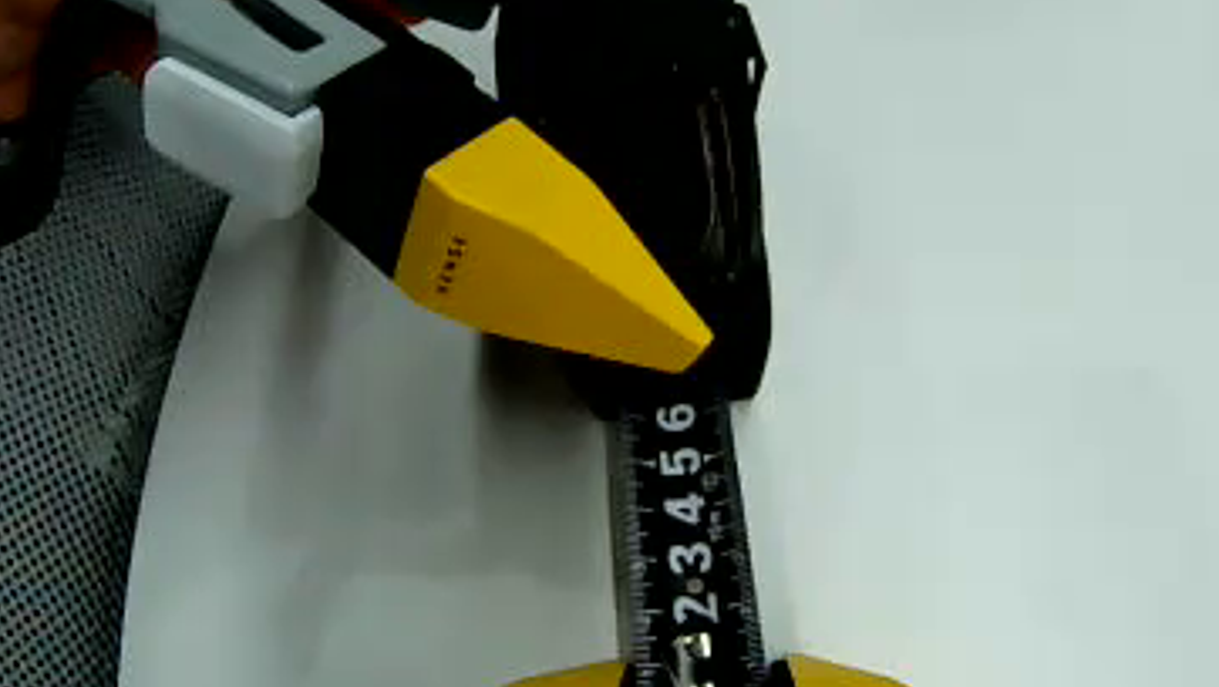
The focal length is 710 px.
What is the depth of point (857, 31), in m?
0.254
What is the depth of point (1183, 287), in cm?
16.9
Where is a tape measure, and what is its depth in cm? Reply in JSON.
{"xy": [685, 580], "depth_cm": 11.7}
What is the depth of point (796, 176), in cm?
21.0
